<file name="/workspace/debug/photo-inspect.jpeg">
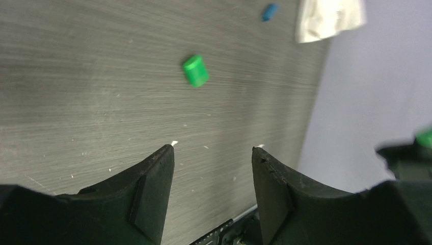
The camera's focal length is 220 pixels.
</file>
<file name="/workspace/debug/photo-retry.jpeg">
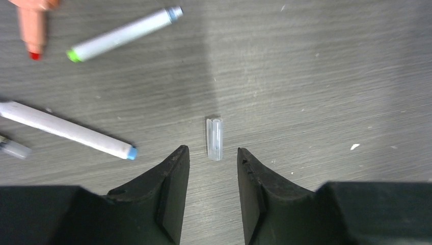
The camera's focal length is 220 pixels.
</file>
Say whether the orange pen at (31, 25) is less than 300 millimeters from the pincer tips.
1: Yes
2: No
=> 1
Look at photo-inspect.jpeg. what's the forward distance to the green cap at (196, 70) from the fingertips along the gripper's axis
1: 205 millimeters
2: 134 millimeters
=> 2
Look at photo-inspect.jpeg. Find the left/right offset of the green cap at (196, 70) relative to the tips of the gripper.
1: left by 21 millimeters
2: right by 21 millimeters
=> 1
